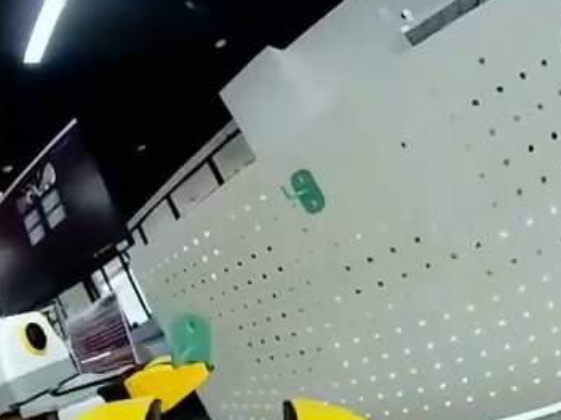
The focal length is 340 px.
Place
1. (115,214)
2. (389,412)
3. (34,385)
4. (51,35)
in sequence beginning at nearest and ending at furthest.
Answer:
1. (34,385)
2. (389,412)
3. (115,214)
4. (51,35)

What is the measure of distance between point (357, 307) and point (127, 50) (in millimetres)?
2567

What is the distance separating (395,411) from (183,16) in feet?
8.608

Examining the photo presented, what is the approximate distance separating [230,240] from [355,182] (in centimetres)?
17.0

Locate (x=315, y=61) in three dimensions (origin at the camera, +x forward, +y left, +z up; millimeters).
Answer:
(2778, -351, 1302)

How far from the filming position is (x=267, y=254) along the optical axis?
0.375m

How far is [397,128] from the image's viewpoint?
0.275 metres

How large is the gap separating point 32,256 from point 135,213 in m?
4.432

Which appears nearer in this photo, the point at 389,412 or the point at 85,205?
the point at 389,412

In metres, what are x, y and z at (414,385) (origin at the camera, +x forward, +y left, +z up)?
(0.305, -0.151, -0.178)

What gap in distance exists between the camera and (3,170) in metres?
2.270

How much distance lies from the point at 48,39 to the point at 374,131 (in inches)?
74.87

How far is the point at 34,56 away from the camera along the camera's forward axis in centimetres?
138.5

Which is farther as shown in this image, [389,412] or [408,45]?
[408,45]

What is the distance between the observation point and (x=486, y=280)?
0.254 m

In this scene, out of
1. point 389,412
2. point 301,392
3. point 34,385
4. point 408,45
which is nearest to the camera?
point 34,385

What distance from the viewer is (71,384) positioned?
0.638 feet

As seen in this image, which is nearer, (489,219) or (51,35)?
(489,219)

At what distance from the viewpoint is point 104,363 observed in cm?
75.2

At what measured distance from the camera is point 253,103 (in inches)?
121.33

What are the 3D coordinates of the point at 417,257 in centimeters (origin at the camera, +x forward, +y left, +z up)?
(28.7, -12.6, -4.0)

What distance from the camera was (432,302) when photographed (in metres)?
0.285

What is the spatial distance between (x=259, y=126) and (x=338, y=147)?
287.9cm
